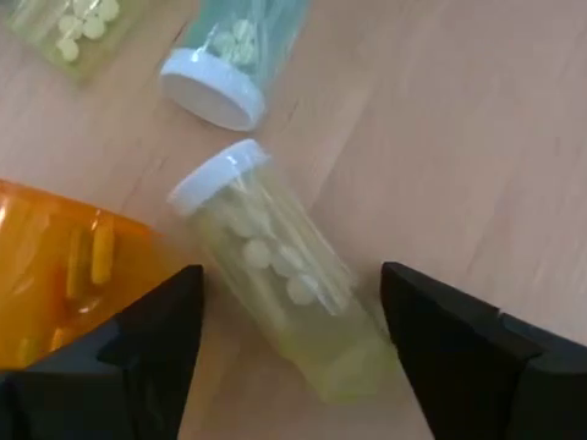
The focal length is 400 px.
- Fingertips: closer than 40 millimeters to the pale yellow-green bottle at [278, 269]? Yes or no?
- Yes
